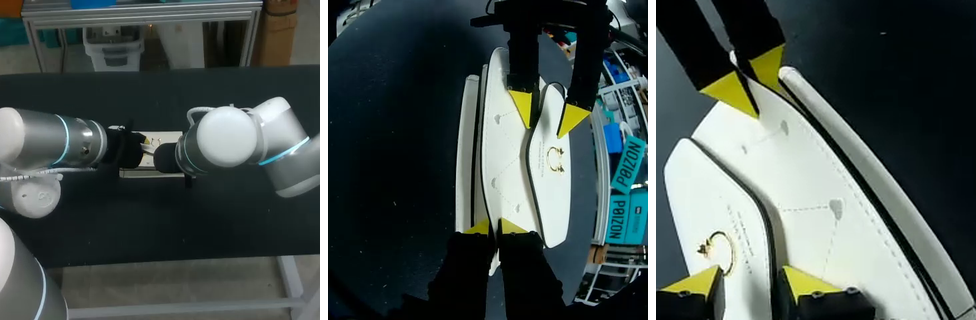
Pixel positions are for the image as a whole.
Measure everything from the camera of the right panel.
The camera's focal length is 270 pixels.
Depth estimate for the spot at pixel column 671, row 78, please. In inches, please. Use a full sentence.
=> Measured from the camera, the spot at pixel column 671, row 78 is 13.0 in away.
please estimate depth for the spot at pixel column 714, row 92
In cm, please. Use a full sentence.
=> From where the picture was taken, the spot at pixel column 714, row 92 is about 12.9 cm away.
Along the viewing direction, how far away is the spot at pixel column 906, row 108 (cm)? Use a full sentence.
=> The spot at pixel column 906, row 108 is at a depth of 12.9 cm.
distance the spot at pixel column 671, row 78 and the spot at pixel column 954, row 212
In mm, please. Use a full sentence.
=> distance from the spot at pixel column 671, row 78 to the spot at pixel column 954, row 212 is roughly 373 mm
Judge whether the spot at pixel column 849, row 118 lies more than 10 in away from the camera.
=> Nope
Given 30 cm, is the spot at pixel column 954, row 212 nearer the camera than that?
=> Yep
